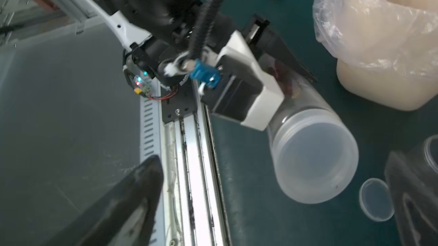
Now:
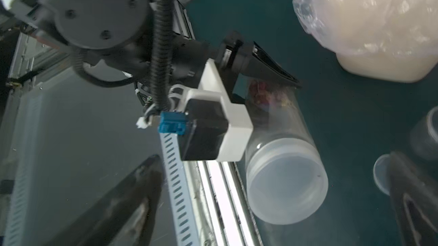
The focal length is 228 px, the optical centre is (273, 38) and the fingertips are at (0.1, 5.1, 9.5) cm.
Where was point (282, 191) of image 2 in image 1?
[309, 165]
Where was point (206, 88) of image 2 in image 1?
[238, 51]
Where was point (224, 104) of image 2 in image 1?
[255, 69]
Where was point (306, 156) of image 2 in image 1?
[342, 129]
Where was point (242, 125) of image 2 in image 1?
[275, 91]
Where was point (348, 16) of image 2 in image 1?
[370, 27]
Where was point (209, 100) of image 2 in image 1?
[241, 61]
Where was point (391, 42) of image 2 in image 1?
[405, 61]
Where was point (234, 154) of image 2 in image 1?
[261, 121]
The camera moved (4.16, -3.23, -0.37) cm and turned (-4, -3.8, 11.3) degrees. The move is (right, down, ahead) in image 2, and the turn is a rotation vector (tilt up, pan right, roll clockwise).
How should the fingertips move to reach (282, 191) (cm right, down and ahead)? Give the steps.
Same point in image 1: (309, 165)
Lens distortion: small
Without the rotation = (309, 165) rotated by (4, 3.8, -11.3) degrees = (345, 136)
Disparity in x = 345 - 282 = 63 px
Pixels from centre = 345 - 273 = 72 px
Depth = (focal length · move right - pixels from centre · move ahead) / disparity = (228 · 4.16 - 72 · (-0.37)) / 63 = (948.48 - (-26.64)) / 63 = 975.12 / 63 = 15.5 cm
Right of the camera ≈ 0.6 cm
Down from the camera ≈ 9.7 cm
From the fingertips = (right, down, depth) - fingertips = (0.6, 9.7, 15.5) - (0.1, 5.1, 9.5) = (0.5, 4.6, 6.0) cm
Between the fingers? no
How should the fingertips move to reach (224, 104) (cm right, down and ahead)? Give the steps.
Same point in image 1: (255, 69)
Lens distortion: small
Without the rotation = (255, 69) rotated by (4, 3.8, -11.3) degrees = (275, 54)
Disparity in x = 275 - 224 = 51 px
Pixels from centre = 275 - 273 = 2 px
Depth = (focal length · move right - pixels from centre · move ahead) / disparity = (228 · 4.16 - 2 · (-0.37)) / 51 = (948.48 - (-0.74)) / 51 = 949.22 / 51 = 18.6 cm
Right of the camera ≈ -4.0 cm
Down from the camera ≈ 5.0 cm
From the fingertips = (right, down, depth) - fingertips = (-4.0, 5.0, 18.6) - (0.1, 5.1, 9.5) = (-4.1, -0.1, 9.1) cm
Between the fingers? no
